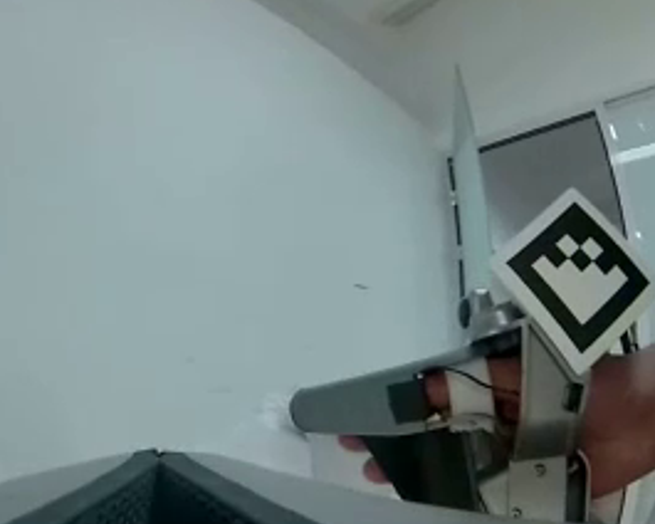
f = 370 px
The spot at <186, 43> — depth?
117.2 centimetres from the camera.
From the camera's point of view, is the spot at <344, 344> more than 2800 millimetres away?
No.
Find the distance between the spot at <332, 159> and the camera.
Maybe 168.1 centimetres.
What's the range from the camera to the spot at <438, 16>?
The camera is 284.9 centimetres from the spot at <438, 16>.
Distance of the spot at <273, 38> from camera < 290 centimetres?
Yes.
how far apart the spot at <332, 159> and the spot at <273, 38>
The distance is about 60.2 centimetres.
